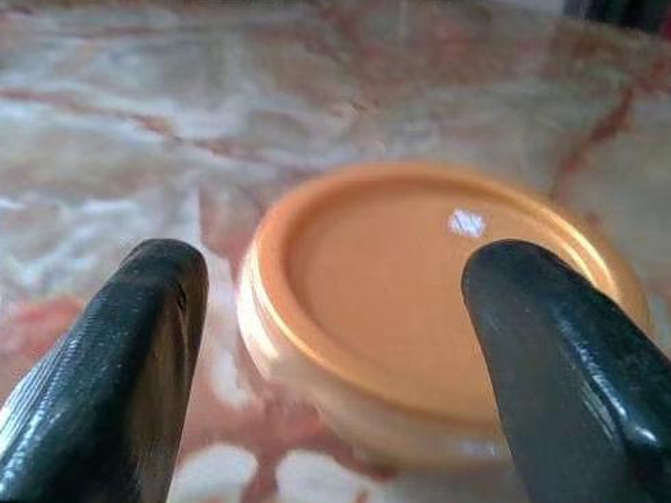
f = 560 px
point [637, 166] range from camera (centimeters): 40
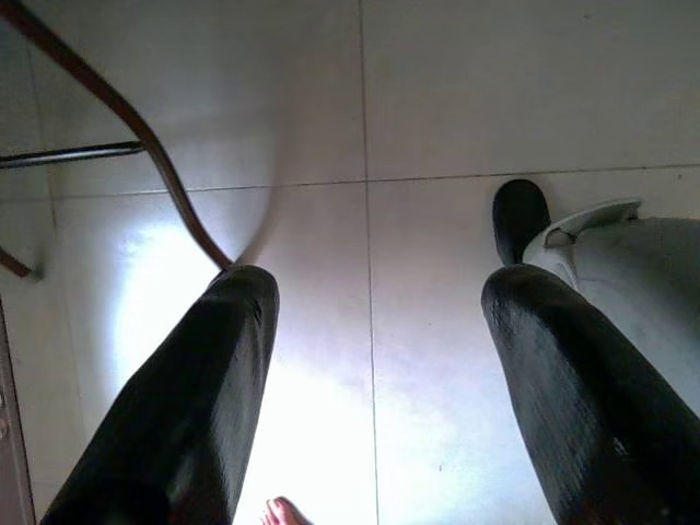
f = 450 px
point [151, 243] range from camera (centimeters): 76
